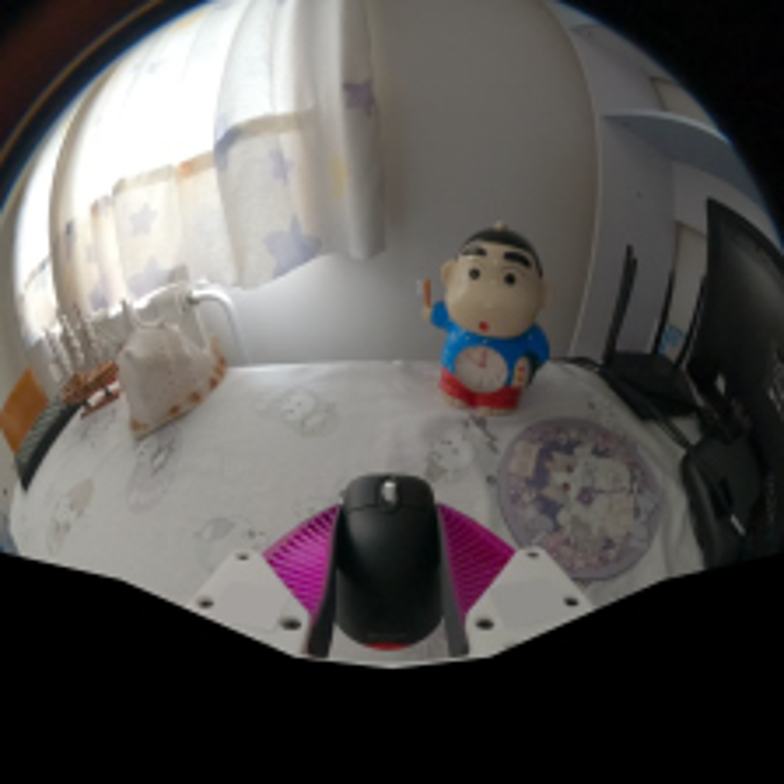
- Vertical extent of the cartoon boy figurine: 21.4 cm
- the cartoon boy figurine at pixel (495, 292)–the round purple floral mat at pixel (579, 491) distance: 23.4 cm
